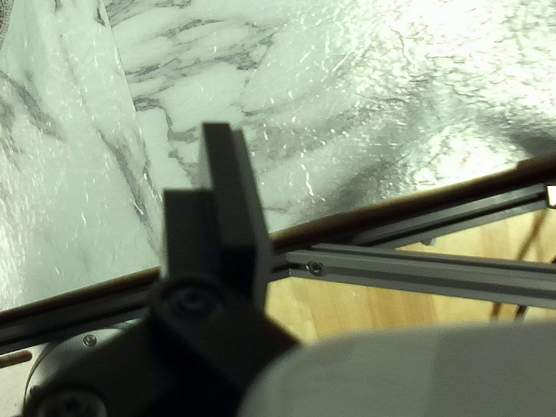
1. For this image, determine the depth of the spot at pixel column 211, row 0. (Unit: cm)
I'd say 50.0 cm.
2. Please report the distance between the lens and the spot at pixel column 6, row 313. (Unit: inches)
Around 21.1 in.
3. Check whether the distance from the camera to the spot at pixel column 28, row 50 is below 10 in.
no
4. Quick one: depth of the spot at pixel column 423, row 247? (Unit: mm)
Close to 591 mm.
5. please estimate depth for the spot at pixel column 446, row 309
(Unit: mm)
About 598 mm.
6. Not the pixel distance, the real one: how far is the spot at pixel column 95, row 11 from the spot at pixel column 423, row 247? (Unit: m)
I'd say 0.291 m.
